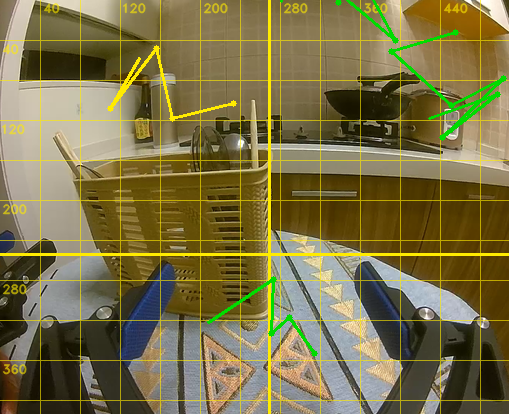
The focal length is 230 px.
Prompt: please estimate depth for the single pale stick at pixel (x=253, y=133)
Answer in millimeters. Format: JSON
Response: {"estimate_mm": 201}

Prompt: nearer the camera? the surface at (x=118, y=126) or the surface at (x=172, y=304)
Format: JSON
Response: {"estimate": "surface at (x=172, y=304)"}

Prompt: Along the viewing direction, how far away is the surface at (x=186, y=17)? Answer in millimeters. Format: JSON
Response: {"estimate_mm": 819}

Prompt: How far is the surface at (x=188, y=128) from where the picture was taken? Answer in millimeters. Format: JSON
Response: {"estimate_mm": 1038}

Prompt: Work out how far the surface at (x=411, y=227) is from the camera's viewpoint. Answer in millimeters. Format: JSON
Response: {"estimate_mm": 494}

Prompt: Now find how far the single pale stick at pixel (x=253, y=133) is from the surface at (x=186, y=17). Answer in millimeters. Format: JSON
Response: {"estimate_mm": 1113}

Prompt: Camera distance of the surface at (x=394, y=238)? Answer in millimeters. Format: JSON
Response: {"estimate_mm": 513}

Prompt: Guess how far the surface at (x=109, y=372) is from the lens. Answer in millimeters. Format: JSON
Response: {"estimate_mm": 42}

